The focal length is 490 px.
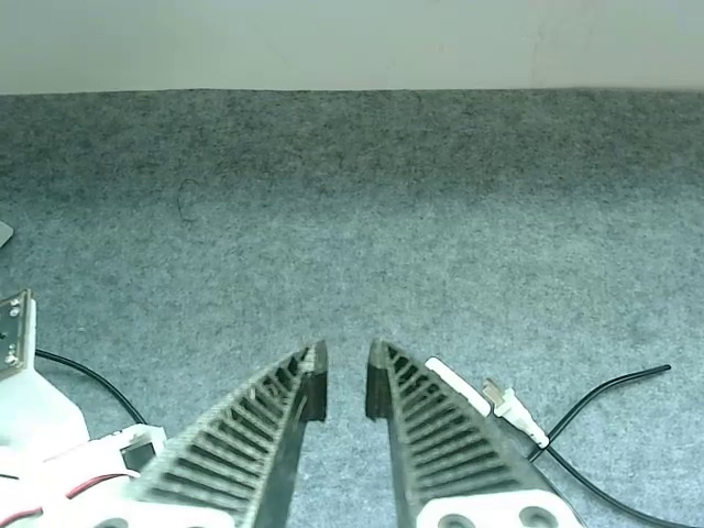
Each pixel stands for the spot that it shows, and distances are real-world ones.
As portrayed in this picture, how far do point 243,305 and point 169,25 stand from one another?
20.1 cm

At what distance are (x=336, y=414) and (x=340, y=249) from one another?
0.115 m

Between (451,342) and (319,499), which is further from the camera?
(451,342)

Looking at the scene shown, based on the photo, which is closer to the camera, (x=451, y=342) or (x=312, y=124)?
(x=451, y=342)

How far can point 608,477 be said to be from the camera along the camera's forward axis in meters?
0.319

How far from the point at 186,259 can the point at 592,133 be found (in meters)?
0.335

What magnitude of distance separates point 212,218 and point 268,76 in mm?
123

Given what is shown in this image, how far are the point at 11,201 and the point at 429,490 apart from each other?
15.42 inches

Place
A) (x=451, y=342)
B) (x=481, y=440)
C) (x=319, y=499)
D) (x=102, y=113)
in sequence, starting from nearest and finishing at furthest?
1. (x=481, y=440)
2. (x=319, y=499)
3. (x=451, y=342)
4. (x=102, y=113)

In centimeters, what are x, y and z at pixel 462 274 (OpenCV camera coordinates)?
(7.0, 0.7, 35.9)

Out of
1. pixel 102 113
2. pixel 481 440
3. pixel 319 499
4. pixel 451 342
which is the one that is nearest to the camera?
pixel 481 440

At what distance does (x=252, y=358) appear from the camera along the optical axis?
331 millimetres

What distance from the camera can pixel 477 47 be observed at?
38.1 cm

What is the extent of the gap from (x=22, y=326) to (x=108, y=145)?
8.55 inches

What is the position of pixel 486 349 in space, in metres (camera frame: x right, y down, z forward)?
(0.084, 0.058, 0.342)

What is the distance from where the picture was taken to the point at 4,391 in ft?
0.619

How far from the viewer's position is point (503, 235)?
0.372 meters

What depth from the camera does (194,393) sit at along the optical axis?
32.1 cm

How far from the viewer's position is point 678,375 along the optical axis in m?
0.346

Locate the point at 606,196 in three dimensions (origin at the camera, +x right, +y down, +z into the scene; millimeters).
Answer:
(189, -53, 390)

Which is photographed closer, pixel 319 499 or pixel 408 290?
pixel 319 499

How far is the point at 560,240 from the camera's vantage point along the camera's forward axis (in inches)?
14.73

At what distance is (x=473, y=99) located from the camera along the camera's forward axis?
41.3cm
